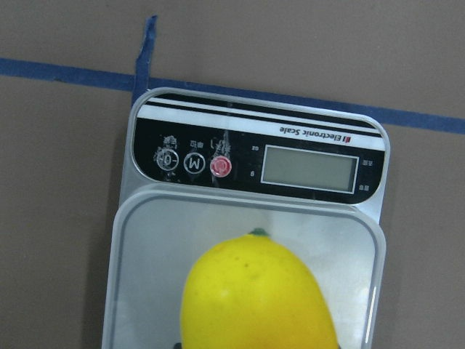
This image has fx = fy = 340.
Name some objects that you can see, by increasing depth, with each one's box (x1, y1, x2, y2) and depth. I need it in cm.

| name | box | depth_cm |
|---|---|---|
| electronic scale | [102, 88, 389, 349] | 18.4 |
| blue tape | [0, 58, 134, 91] | 19.5 |
| blue tape | [132, 16, 157, 104] | 19.9 |
| blue tape | [149, 78, 465, 135] | 21.4 |

